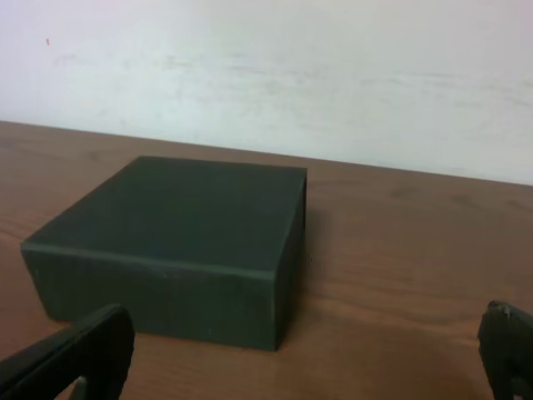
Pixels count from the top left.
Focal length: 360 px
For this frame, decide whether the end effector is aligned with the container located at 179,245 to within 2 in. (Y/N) N
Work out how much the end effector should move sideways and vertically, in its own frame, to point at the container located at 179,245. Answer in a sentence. It's 9.7 cm left and 7.8 cm down in the gripper's frame.
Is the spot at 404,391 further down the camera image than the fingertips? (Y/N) Y.
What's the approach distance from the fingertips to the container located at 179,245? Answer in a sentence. The approach-axis offset between the TCP and the container located at 179,245 is 16.6 cm.
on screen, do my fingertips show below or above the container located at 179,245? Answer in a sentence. The fingertips appear below the container located at 179,245 in the photo.
